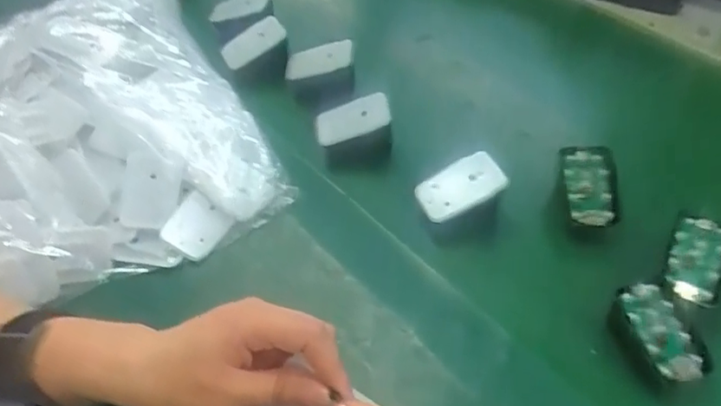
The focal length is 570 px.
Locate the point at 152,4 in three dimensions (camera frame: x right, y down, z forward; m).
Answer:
(-0.194, -0.185, 0.536)

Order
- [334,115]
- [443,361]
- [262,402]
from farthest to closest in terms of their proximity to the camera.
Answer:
[334,115], [443,361], [262,402]

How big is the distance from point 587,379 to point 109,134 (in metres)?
0.408

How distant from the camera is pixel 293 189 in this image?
0.467m

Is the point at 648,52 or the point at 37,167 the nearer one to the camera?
the point at 37,167

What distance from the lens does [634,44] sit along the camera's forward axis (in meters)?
0.555

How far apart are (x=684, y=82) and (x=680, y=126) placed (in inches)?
2.02

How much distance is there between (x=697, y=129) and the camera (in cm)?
58.6

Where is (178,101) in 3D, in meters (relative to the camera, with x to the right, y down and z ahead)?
(-0.153, -0.085, 0.481)

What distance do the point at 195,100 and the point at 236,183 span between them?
0.085 metres

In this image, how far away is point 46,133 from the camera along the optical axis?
0.461 m

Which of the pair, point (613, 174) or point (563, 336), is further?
point (613, 174)

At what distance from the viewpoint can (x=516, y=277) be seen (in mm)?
434

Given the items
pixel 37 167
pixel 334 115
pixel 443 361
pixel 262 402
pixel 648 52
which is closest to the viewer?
pixel 262 402

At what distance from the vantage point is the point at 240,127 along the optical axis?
48.6 centimetres

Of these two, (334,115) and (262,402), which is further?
(334,115)

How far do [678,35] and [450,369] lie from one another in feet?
1.402

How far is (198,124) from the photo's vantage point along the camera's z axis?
0.462 m

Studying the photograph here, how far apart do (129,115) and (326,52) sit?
182mm

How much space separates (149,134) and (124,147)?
0.028 meters

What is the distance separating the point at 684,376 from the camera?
0.368 m

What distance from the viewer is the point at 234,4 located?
562mm

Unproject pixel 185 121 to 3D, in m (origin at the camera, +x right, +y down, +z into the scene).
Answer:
(-0.142, -0.067, 0.467)
